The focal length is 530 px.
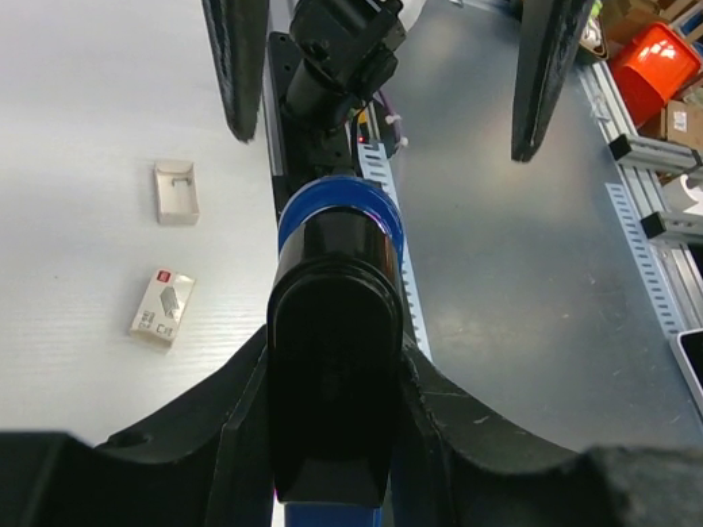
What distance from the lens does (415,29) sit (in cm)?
68.5

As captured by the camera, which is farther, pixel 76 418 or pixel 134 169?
pixel 134 169

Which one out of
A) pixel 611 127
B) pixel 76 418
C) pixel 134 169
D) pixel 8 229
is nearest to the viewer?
pixel 76 418

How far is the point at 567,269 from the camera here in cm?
60.9

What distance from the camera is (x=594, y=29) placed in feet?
2.703

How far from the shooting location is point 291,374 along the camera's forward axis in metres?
0.105

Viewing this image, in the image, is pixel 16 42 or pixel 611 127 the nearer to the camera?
pixel 16 42

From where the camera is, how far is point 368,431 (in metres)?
0.110

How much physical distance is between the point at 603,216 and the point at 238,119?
2.139 feet

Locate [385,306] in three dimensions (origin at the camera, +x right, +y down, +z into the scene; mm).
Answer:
(6, 8, 99)

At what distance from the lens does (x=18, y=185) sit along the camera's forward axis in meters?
0.373

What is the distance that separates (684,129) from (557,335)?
235.4 centimetres

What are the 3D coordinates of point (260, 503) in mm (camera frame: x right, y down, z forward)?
(-19, 49, 106)

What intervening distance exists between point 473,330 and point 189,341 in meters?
0.267

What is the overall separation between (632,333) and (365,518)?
582 mm

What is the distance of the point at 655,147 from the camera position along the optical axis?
0.771 meters

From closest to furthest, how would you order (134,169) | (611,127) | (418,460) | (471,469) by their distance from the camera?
1. (471,469)
2. (418,460)
3. (134,169)
4. (611,127)

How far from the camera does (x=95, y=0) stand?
47.5cm

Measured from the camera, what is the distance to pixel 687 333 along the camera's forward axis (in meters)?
0.642

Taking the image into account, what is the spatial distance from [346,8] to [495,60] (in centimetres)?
40.1

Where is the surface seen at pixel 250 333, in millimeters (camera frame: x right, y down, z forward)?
(-78, 54, 406)

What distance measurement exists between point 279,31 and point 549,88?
501mm
